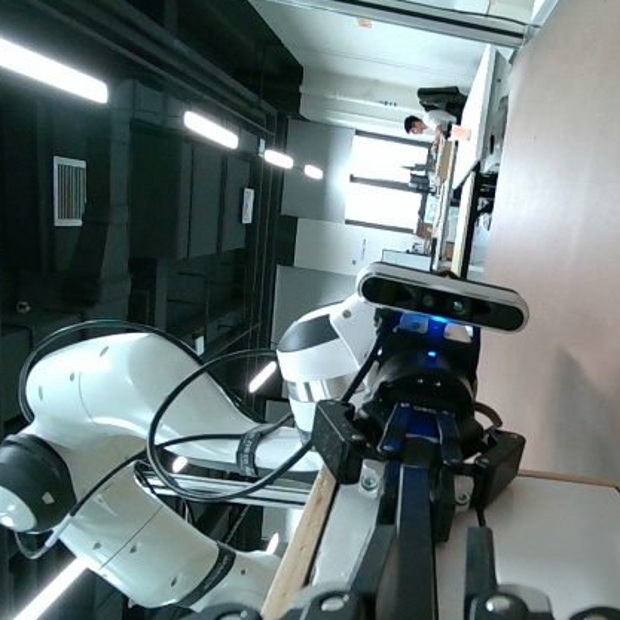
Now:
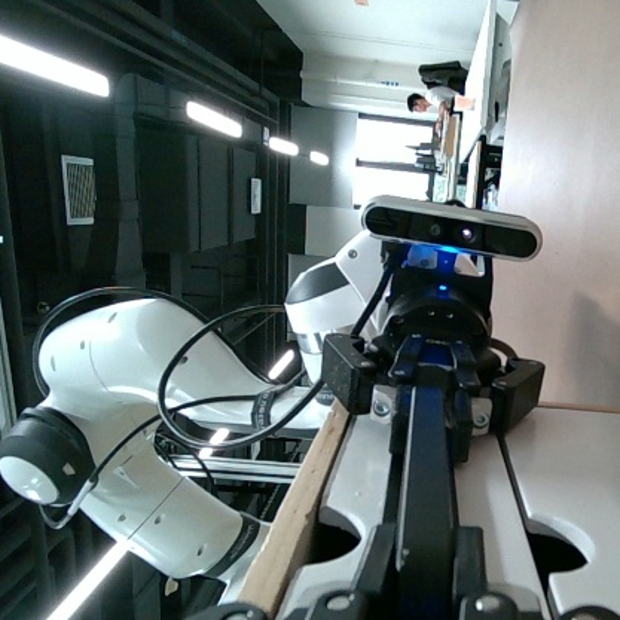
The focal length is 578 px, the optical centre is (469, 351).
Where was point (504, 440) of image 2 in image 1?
[483, 515]
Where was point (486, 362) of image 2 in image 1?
[470, 432]
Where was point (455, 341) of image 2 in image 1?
[441, 410]
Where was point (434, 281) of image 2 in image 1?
[424, 346]
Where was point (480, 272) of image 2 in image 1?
[469, 338]
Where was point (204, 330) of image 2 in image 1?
[198, 372]
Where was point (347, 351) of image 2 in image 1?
[338, 422]
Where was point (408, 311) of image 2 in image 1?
[397, 377]
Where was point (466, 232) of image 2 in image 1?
[456, 304]
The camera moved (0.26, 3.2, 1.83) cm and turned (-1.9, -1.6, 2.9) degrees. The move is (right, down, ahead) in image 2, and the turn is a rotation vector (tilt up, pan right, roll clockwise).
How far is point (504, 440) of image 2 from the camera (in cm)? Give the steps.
In image 1: (483, 515)
Lens distortion: small
With the camera's turn undone = (483, 515) rotated by (1.9, 1.6, -2.9) degrees = (507, 493)
Shift in y = 493 - 440 = 53 px
Pixels from centre = 493 - 351 = 142 px
Depth = (focal length * move down - pixels from centre * move ahead) / shift = (578 * 3.2 - 142 * 1.83) / 53 = (1849.6 - 259.86) / 53 = 1589.74 / 53 = 30.0 cm
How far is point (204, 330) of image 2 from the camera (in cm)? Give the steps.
In image 1: (198, 372)
Lens distortion: small
With the camera's turn undone = (198, 372) rotated by (1.9, 1.6, -2.9) degrees = (219, 366)
Shift in y = 366 - 330 = 36 px
Pixels from centre = 366 - 351 = 15 px
Depth = (focal length * move down - pixels from centre * move ahead) / shift = (578 * 3.2 - 15 * 1.83) / 36 = (1849.6 - 27.45) / 36 = 1822.15 / 36 = 50.6 cm
